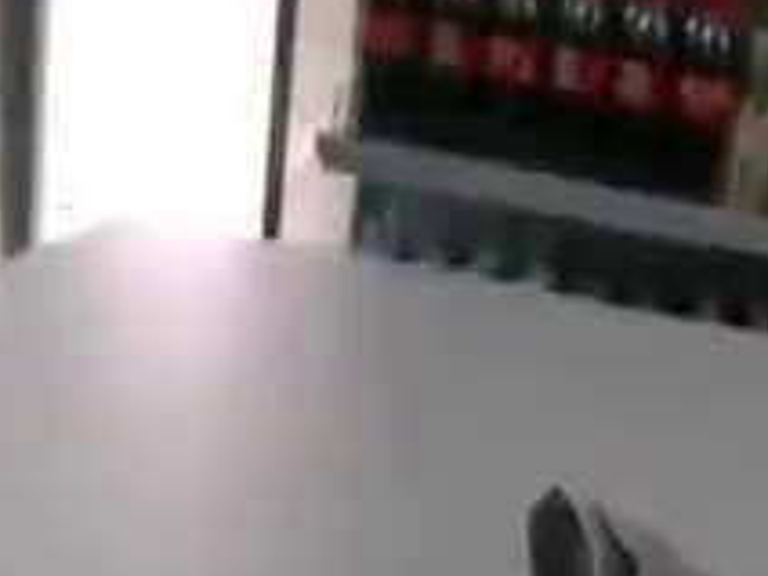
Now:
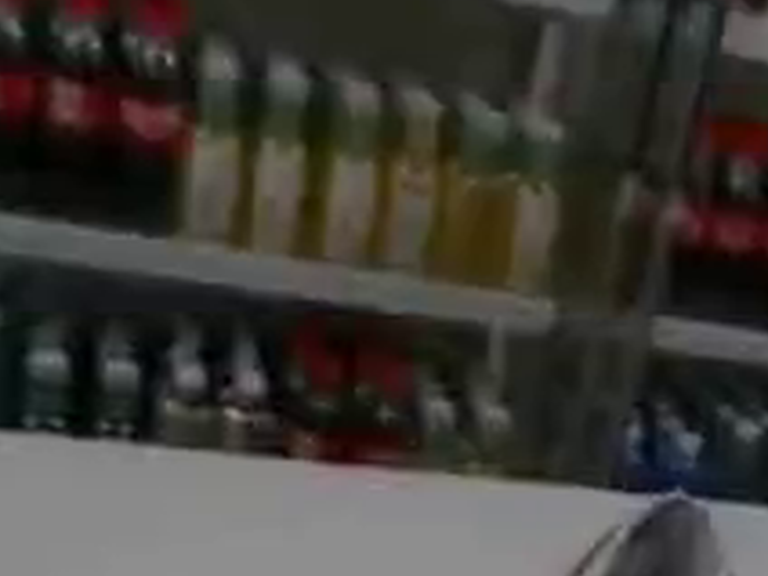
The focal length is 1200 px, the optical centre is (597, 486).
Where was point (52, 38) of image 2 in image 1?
[626, 26]
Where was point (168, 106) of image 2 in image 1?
[719, 84]
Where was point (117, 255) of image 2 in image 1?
[664, 220]
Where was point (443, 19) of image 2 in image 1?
out of view
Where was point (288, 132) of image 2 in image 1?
out of view
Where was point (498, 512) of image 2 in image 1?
out of view
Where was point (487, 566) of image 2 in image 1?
out of view
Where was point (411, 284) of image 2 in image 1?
out of view
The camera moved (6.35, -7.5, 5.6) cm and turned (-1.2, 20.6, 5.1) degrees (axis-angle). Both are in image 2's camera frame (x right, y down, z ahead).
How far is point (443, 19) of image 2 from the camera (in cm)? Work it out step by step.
Same point in image 1: out of view, so can't triangulate
Depth ~ 160.1 cm
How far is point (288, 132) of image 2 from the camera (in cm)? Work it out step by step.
Same point in image 1: out of view, so can't triangulate
Depth ~ 127.4 cm
